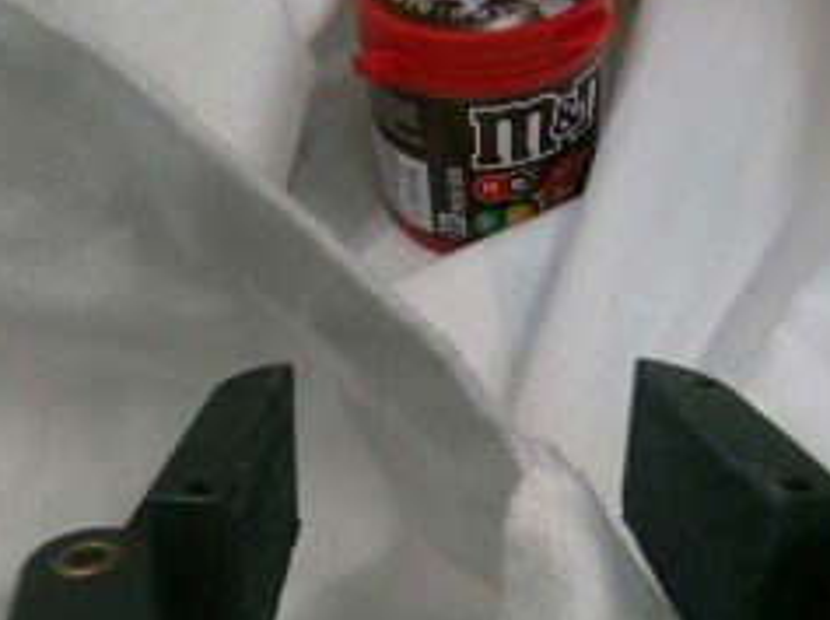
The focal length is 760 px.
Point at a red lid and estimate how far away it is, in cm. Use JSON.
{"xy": [471, 19], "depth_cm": 16.9}
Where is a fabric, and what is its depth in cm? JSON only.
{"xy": [61, 138], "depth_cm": 8.7}
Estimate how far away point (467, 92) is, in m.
0.178
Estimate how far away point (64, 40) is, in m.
0.067
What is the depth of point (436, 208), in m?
0.212
